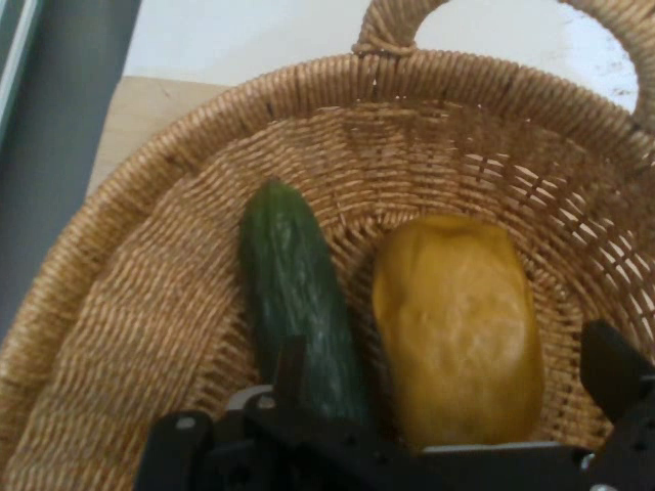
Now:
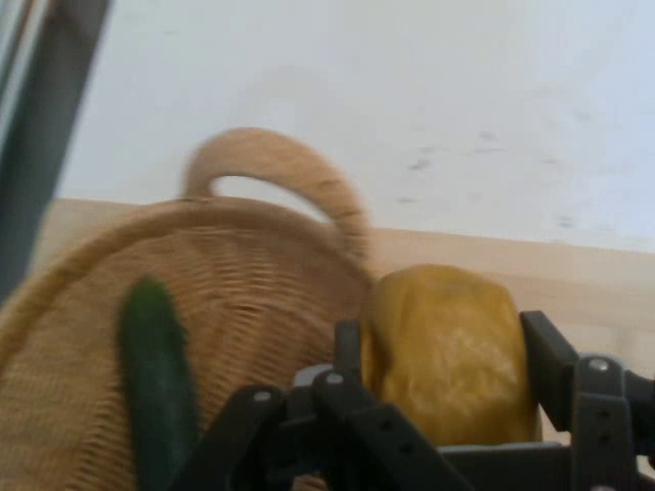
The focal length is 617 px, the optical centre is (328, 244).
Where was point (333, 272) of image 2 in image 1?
[583, 174]
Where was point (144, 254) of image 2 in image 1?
[282, 144]
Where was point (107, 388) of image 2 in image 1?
[217, 335]
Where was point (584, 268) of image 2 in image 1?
out of view
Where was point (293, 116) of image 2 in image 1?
out of view
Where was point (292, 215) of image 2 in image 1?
[539, 78]
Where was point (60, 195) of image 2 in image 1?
[133, 76]
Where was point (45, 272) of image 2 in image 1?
[150, 160]
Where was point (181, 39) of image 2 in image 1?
out of view
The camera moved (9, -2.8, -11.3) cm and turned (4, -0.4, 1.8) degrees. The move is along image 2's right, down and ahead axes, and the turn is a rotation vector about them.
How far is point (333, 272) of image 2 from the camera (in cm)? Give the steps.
Match in image 1: (583, 174)
Lens distortion: small
Corrected for the turn = (583, 174) rotated by (-4, 0.4, -1.8) degrees = (585, 209)
Parallax in x = 585 - 333 = 252 px
Pixels from centre = 585 - 328 = 257 px
Depth = (focal length * move right - pixels from centre * move ahead) / parallax = (617 * 9 - 257 * (-11.3)) / 252 = (5553 - (-2904.1)) / 252 = 8457.1 / 252 = 33.6 cm
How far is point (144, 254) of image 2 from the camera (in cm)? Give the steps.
Match in image 1: (282, 144)
Lens distortion: small
Corrected for the turn = (282, 144) rotated by (-4, 0.4, -1.8) degrees = (284, 189)
Parallax in x = 284 - 144 = 140 px
Pixels from centre = 284 - 328 = -44 px
Depth = (focal length * move right - pixels from centre * move ahead) / parallax = (617 * 9 - (-44) * (-11.3)) / 140 = (5553 - 497.2) / 140 = 5055.8 / 140 = 36.1 cm
